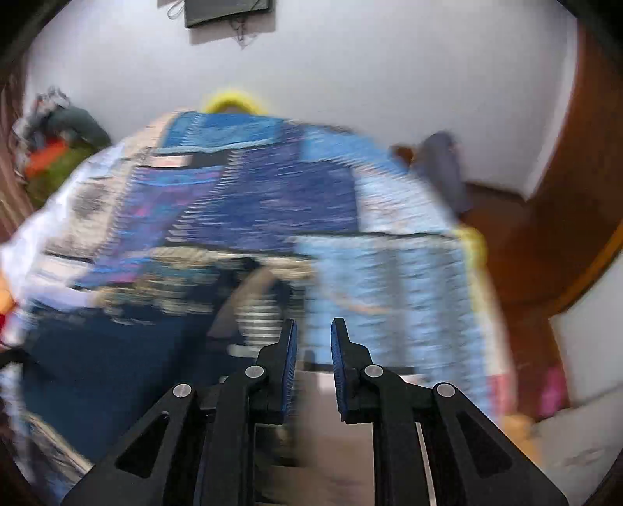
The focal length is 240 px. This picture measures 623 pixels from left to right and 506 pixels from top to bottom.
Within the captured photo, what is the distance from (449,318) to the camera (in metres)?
0.191

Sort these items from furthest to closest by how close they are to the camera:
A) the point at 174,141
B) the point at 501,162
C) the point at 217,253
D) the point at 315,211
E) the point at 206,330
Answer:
the point at 501,162
the point at 174,141
the point at 315,211
the point at 217,253
the point at 206,330

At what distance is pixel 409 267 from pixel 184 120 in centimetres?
52.7

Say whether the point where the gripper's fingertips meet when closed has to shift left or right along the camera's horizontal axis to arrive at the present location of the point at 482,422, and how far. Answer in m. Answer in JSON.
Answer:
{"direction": "right", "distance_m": 0.050}

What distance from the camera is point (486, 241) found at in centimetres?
107.9

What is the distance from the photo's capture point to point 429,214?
0.265 metres

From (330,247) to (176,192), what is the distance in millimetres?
295

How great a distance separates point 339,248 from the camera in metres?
0.238

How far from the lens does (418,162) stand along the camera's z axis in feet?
3.700

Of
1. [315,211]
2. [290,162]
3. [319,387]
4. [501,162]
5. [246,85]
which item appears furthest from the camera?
[501,162]

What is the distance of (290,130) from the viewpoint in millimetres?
398

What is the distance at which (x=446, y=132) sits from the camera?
1.064 meters

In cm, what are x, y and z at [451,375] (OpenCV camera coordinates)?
(11.7, 9.7, 16.2)

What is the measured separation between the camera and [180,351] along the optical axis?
0.124 metres

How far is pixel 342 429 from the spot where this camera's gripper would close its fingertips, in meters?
0.081

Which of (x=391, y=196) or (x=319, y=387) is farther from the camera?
(x=391, y=196)

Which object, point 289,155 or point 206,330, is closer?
point 206,330

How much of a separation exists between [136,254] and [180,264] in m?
0.076

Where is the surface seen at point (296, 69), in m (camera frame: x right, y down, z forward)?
(-0.086, -0.914, 0.857)

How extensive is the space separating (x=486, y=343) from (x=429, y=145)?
1215 millimetres

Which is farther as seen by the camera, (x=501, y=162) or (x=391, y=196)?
(x=501, y=162)

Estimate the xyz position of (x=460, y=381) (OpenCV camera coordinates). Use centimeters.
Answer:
(12.6, 10.3, 15.9)

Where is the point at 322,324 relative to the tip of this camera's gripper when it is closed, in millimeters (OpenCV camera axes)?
(5, 13, 59)

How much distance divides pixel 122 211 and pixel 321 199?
352 millimetres

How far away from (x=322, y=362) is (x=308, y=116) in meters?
1.214

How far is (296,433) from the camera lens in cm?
12.8

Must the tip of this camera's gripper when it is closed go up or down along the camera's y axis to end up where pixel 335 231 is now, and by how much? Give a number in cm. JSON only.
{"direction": "up", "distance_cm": 6.8}
